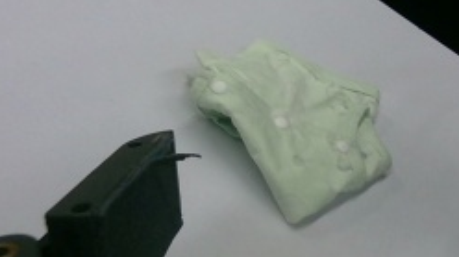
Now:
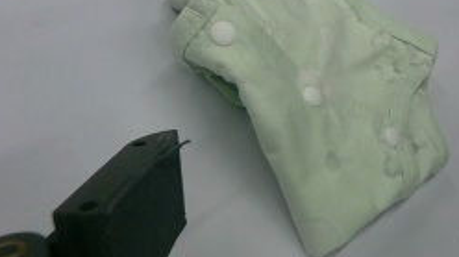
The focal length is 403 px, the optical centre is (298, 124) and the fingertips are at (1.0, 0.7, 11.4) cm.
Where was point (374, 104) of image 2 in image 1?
[329, 127]
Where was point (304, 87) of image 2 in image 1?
[275, 118]
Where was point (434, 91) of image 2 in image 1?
[383, 122]
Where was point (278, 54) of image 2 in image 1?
[255, 98]
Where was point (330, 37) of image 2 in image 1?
[293, 89]
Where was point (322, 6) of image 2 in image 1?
[288, 72]
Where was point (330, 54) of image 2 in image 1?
[293, 98]
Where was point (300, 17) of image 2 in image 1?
[272, 79]
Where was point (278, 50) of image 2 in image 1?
[255, 96]
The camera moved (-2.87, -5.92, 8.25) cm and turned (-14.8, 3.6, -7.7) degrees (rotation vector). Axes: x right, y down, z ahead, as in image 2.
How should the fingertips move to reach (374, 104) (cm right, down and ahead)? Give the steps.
In image 1: (329, 127)
Lens distortion: small
Corrected for the turn = (329, 127) rotated by (14.8, -3.6, 7.7) degrees = (311, 24)
Shift in y = 24 - 104 = -80 px
Pixels from centre = 24 - 124 = -100 px
Depth = (focal length * move down - pixels from centre * move ahead) / shift = (403 * (-5.92) - (-100) * 8.25) / (-80) = (-2385.76 - (-825)) / (-80) = -1560.76 / (-80) = 19.5 cm
Right of the camera = (x - centre x) * depth / focal length = (374 - 298) * 19.5 / 403 = 3.7 cm
Down from the camera = (y - centre y) * depth / focal length = (104 - 124) * 19.5 / 403 = -1.0 cm
From the fingertips = (right, down, depth) - fingertips = (3.7, -1.0, 19.5) - (1.0, 0.7, 11.4) = (2.7, -1.7, 8.1) cm
If I closed now, would that point be between the fingertips? no
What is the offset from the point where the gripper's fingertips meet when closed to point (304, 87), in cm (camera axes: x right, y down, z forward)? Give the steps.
In image 1: (275, 118)
Lens distortion: small
Corrected for the turn = (275, 118) rotated by (14.8, -3.6, 7.7) degrees = (256, 6)
Shift in y = 6 - 87 = -81 px
Pixels from centre = 6 - 124 = -118 px
Depth = (focal length * move down - pixels from centre * move ahead) / shift = (403 * (-5.92) - (-118) * 8.25) / (-81) = (-2385.76 - (-973.5)) / (-81) = -1412.26 / (-81) = 17.4 cm
Right of the camera = (x - centre x) * depth / focal length = (304 - 298) * 17.4 / 403 = 0.3 cm
Down from the camera = (y - centre y) * depth / focal length = (87 - 124) * 17.4 / 403 = -1.6 cm
From the fingertips = (right, down, depth) - fingertips = (0.3, -1.6, 17.4) - (1.0, 0.7, 11.4) = (-0.7, -2.3, 6.0) cm
If I closed now, would that point be between the fingertips? no
